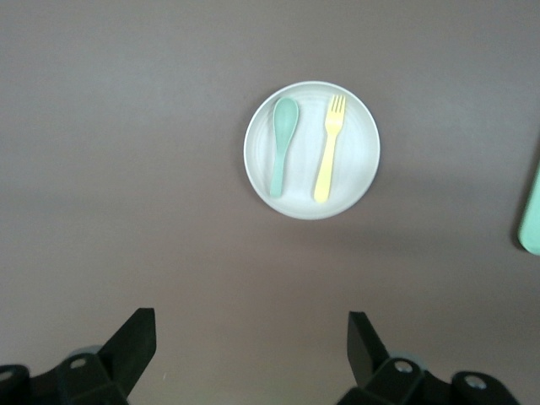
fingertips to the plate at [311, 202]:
36.5cm
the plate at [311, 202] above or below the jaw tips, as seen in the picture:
above
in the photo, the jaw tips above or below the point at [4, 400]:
above
